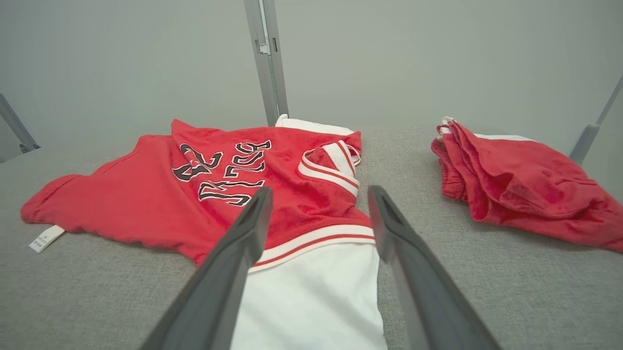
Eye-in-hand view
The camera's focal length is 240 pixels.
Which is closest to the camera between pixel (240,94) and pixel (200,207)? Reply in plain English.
Pixel (200,207) sits closer.
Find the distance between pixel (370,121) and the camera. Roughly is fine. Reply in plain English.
I'd say 30 in.
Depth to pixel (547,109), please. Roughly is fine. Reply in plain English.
Estimated at 28 in.
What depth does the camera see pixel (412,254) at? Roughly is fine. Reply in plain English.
That's 3 in.
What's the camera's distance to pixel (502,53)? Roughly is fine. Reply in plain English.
25 in, roughly.
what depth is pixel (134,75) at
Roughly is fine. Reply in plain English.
The depth is 29 in.
